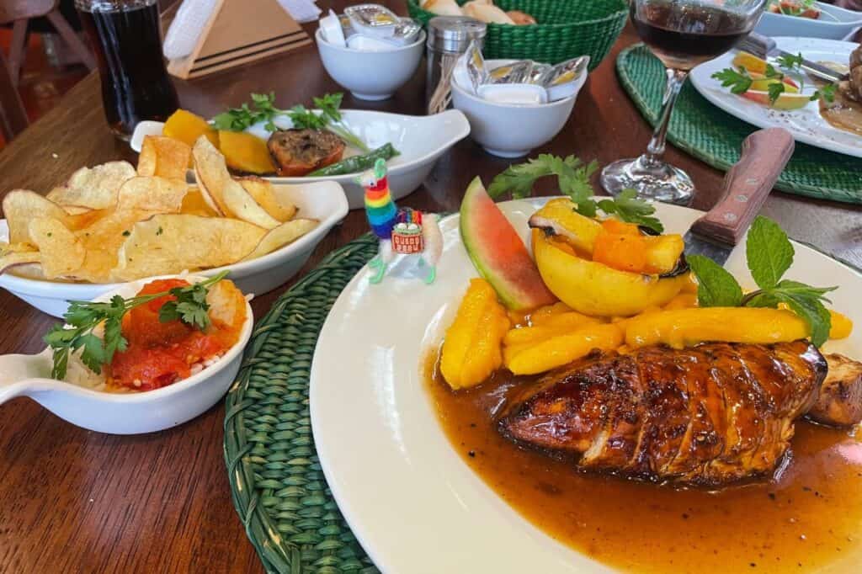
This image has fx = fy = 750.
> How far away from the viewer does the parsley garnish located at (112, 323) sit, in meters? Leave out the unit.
0.335
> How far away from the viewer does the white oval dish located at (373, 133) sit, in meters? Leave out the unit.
0.575
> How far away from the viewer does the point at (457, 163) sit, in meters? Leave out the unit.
0.576
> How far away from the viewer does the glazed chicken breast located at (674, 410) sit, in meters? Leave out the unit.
0.331
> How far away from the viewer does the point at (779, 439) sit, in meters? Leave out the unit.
0.337
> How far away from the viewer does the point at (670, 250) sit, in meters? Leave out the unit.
0.374
